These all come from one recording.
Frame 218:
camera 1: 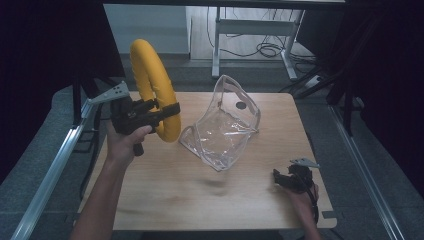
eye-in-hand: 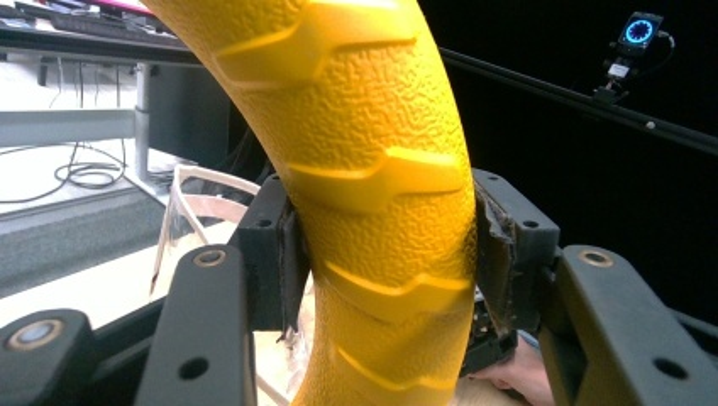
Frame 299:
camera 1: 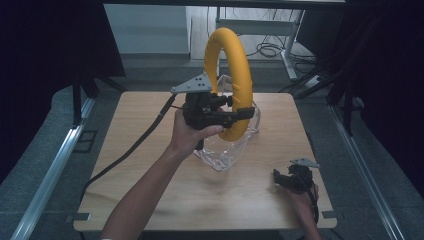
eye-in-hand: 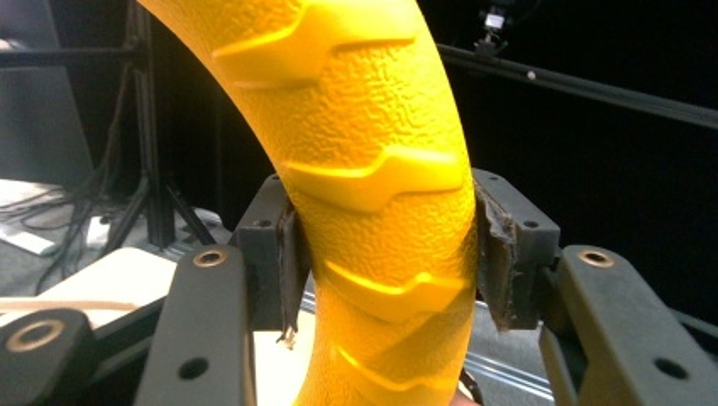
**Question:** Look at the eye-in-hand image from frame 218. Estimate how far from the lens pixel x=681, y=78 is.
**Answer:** 97.1 cm

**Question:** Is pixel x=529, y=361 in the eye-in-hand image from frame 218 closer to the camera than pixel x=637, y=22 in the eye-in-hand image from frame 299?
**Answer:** yep

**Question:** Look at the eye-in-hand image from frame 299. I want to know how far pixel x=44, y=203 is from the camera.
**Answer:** 163.3 cm

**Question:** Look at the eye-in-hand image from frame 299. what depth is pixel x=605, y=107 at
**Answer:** 98.8 cm

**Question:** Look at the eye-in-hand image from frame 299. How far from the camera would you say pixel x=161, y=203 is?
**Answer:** 153.2 cm

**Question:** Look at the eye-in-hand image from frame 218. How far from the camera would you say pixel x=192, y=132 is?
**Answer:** 196.5 cm

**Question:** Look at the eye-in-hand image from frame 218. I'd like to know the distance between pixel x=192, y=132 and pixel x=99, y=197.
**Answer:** 54.2 cm

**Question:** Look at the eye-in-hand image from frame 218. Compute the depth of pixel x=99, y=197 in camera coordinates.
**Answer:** 172.4 cm

